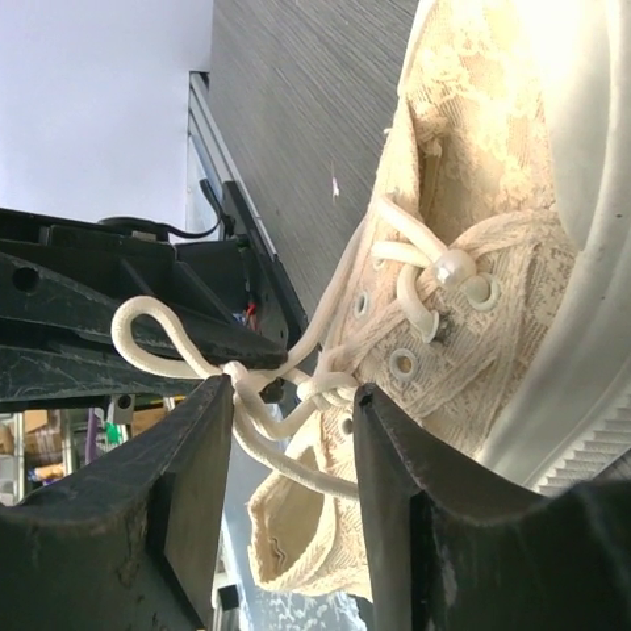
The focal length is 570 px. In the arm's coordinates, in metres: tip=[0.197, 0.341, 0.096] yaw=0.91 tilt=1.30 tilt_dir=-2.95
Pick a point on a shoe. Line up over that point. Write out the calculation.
Shoe: at (609, 151)
Where the gripper would land: (545, 362)
Error right in the image ≈ 0.059 m
Error up in the image ≈ 0.056 m
Image right, in the arm's axes = (cos(yaw), sin(yaw)) = (cos(0.91), sin(0.91)) = (0.614, 0.790)
Image up, in the arm's axes = (-sin(yaw), cos(yaw)) = (-0.790, 0.614)
Move = error right · image right + error up · image up = 0.059 · (0.614, 0.790) + 0.056 · (-0.790, 0.614) = (-0.008, 0.081) m
Goal = tip + move = (0.197, 0.341) + (-0.008, 0.081) = (0.189, 0.422) m
Length of the move = √((-0.008)² + 0.081²) = 0.081 m
Lined up to begin with (within 0.02 m)? 0.081 ≥ 0.02, so no
